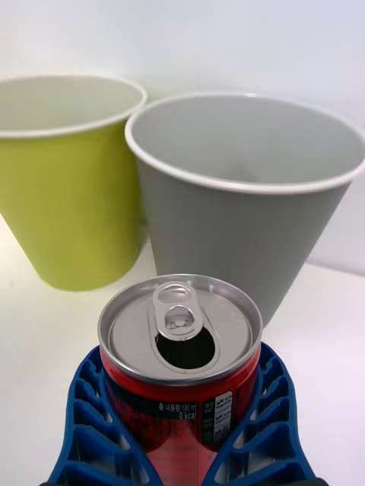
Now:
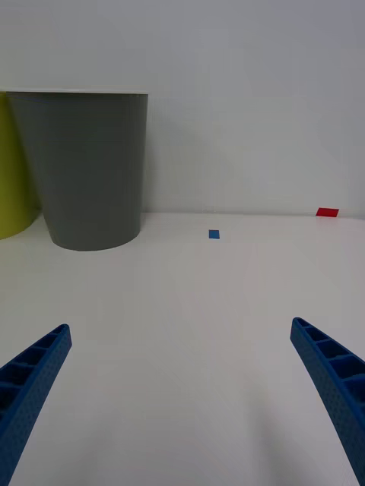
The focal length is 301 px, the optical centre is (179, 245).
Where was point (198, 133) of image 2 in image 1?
out of view
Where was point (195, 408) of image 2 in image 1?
out of view
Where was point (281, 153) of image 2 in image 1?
out of view
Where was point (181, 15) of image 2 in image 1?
out of view
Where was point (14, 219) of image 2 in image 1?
[119, 266]
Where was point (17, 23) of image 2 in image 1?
out of view
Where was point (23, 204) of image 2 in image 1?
[131, 245]
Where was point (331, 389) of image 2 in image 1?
on the gripper
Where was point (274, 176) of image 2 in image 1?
out of view
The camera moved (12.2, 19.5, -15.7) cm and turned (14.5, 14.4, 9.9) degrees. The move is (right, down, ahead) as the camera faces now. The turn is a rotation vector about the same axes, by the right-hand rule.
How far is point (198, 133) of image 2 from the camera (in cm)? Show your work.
Match in image 1: out of view, so can't triangulate
Depth by eye ≈ 56.3 cm
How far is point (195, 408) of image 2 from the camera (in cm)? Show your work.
Match in image 1: out of view, so can't triangulate
Depth by eye ≈ 23.9 cm
